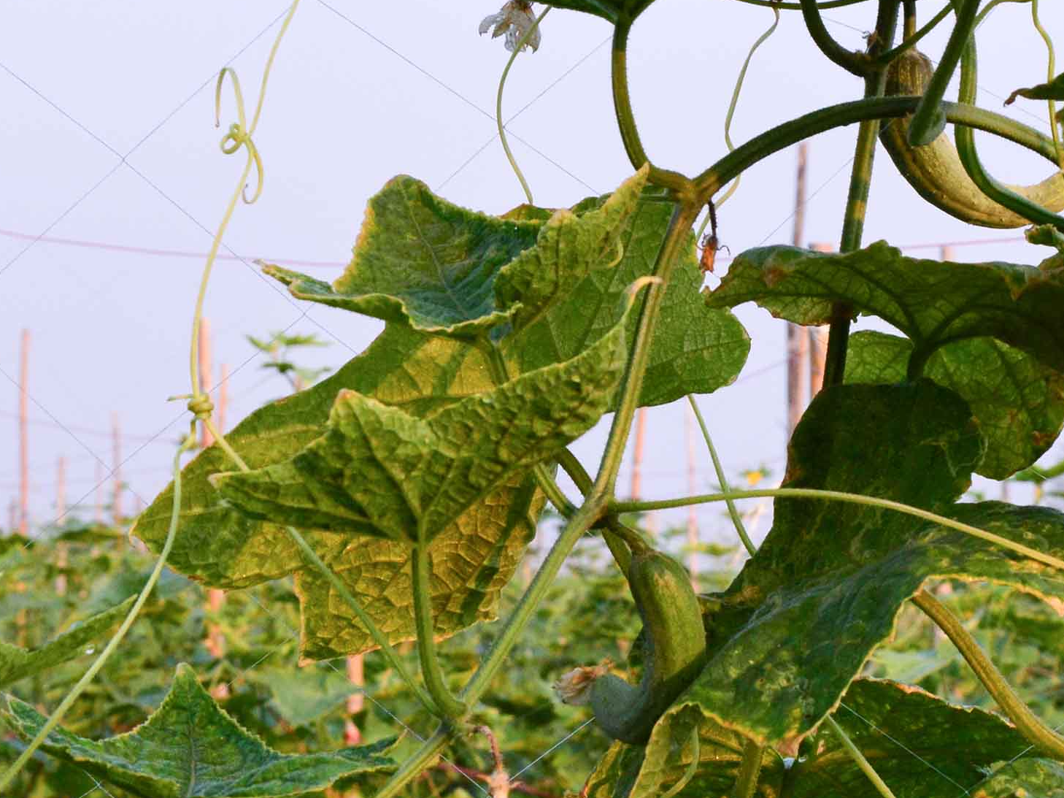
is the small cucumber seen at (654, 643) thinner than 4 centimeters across yep
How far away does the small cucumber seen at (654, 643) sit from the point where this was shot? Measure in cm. 69.8 centimeters
